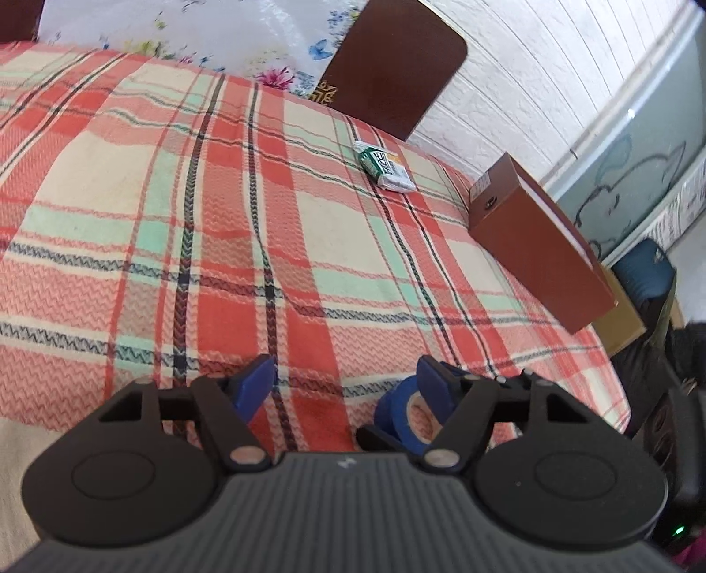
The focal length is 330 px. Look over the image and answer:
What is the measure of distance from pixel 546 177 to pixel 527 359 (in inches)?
27.52

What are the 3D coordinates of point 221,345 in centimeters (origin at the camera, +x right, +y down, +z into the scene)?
(-5.9, 2.9, 15.0)

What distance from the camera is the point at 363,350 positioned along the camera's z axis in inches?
7.88

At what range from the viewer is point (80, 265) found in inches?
4.99

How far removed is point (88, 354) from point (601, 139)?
1067 millimetres

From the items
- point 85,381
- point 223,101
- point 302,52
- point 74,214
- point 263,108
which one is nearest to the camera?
point 85,381

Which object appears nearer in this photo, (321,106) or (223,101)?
(223,101)

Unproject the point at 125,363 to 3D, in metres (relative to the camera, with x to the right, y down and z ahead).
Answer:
(-0.093, 0.033, 0.115)

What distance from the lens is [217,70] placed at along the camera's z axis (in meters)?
0.377

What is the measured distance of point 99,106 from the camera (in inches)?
7.75

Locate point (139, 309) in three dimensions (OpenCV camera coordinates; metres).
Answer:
(-0.096, 0.012, 0.134)

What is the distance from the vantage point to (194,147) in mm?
231

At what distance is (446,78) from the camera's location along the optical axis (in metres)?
0.474

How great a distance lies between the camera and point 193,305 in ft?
0.505

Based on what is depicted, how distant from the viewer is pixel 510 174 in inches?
16.33

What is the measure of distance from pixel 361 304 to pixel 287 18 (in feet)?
1.338

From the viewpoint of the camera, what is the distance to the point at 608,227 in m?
1.048

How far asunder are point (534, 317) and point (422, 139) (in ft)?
1.327

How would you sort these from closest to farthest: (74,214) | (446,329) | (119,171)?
(74,214), (119,171), (446,329)

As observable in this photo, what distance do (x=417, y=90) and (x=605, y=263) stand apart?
1.435 meters

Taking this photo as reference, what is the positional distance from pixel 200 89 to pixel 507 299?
0.439m

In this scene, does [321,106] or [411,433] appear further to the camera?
[321,106]

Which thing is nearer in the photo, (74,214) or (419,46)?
(74,214)
